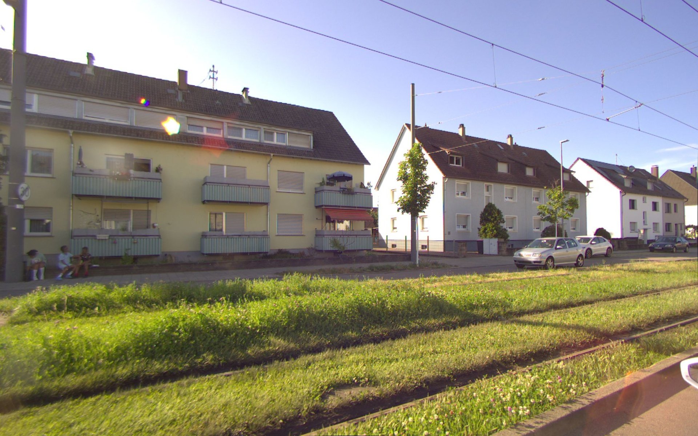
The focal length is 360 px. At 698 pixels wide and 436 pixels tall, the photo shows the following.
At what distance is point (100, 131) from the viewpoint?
17.9 m

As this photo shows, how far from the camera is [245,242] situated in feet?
68.0

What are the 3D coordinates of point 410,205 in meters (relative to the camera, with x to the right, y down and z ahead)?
(2.86, -0.72, 17.40)

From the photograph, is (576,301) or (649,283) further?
(649,283)

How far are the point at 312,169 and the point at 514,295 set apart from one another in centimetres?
1906

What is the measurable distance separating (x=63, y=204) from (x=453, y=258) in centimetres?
2048

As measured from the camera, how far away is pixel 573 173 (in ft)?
164

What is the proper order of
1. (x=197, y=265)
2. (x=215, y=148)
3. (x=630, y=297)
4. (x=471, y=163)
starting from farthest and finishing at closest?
(x=471, y=163)
(x=215, y=148)
(x=197, y=265)
(x=630, y=297)

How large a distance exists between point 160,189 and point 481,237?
21685mm

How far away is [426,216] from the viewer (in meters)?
32.0

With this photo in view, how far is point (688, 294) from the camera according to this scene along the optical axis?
8003 mm

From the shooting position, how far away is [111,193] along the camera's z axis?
17498 millimetres

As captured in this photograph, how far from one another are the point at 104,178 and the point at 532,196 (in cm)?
3741

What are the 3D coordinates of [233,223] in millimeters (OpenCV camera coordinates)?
(-7197, 157, 21832)

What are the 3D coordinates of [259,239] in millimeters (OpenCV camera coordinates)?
(-5437, 1067, 21148)

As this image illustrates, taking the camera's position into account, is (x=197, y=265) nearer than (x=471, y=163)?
Yes

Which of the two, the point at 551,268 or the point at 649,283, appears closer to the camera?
the point at 649,283

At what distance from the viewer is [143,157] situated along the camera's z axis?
63.9 ft

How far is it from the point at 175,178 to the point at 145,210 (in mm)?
2281

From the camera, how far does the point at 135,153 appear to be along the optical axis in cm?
1925

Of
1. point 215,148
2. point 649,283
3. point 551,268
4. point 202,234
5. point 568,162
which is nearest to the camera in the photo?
point 649,283

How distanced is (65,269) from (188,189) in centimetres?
836

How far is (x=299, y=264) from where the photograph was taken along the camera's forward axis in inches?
662
